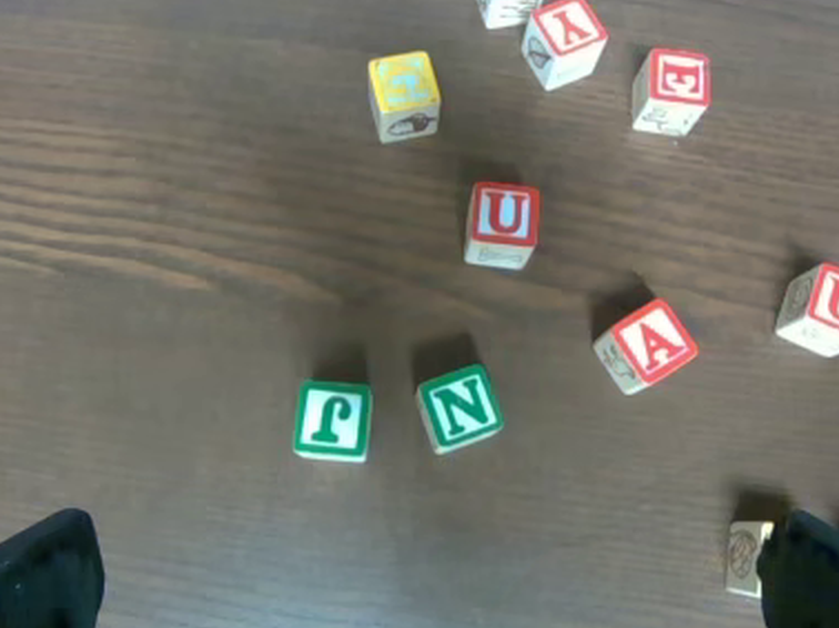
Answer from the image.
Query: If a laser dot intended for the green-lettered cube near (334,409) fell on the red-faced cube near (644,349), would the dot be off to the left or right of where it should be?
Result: right
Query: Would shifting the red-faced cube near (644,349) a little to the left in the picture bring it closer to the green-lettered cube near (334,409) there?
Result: yes
